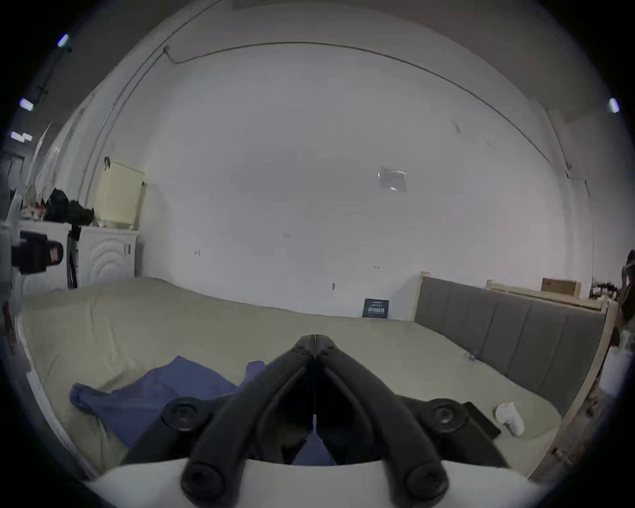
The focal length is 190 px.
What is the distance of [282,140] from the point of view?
116.9cm

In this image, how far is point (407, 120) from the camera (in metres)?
1.214

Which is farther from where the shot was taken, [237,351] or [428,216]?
[428,216]

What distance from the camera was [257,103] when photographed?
1.153 metres

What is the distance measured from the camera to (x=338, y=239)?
119.1 cm

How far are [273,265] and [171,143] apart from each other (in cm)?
145.7

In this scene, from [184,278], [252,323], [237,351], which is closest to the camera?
[237,351]

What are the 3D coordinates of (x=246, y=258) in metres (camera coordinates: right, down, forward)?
(-0.460, 0.028, 1.166)

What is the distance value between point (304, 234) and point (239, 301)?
620 millimetres

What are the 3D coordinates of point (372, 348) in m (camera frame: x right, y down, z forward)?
(0.231, 0.391, 0.703)

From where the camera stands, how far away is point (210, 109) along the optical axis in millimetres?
1134

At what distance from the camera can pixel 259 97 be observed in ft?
3.782

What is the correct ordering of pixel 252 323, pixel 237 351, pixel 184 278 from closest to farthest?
pixel 237 351
pixel 252 323
pixel 184 278

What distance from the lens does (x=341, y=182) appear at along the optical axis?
1190mm

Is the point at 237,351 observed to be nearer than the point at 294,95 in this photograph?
Yes

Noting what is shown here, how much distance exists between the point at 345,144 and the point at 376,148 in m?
0.240

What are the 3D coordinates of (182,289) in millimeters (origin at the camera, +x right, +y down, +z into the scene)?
(-947, 244, 1084)

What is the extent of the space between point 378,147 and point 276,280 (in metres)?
1.195

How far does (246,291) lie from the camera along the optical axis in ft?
3.814

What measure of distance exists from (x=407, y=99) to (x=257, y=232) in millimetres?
1786

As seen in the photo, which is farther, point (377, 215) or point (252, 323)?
point (377, 215)

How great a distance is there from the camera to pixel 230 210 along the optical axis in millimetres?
1161

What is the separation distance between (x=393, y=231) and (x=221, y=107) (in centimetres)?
172.6
